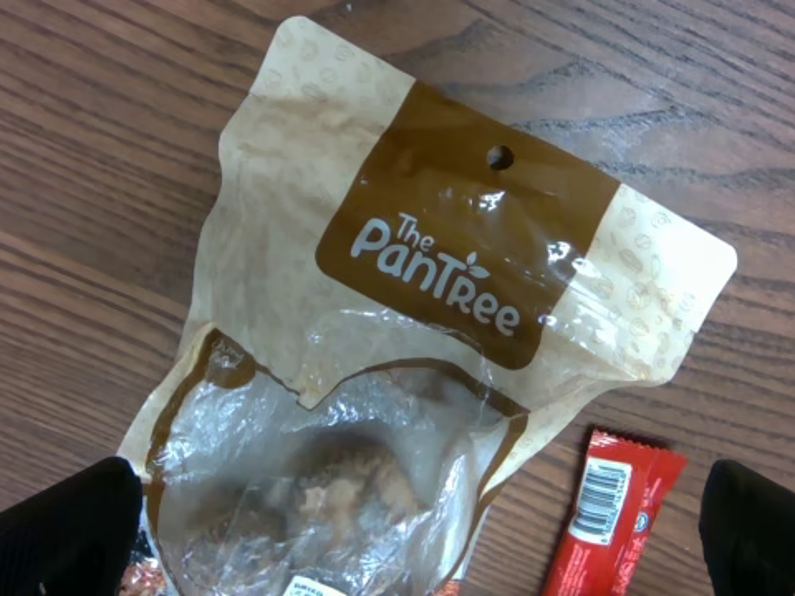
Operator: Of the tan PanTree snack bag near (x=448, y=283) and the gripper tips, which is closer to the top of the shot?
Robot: the tan PanTree snack bag near (x=448, y=283)
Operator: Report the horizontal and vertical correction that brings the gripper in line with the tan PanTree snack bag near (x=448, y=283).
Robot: 1.1 cm right, 0.8 cm up
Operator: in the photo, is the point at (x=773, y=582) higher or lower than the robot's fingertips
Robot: lower
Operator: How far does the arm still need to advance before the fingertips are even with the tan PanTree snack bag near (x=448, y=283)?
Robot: approx. 7.0 cm
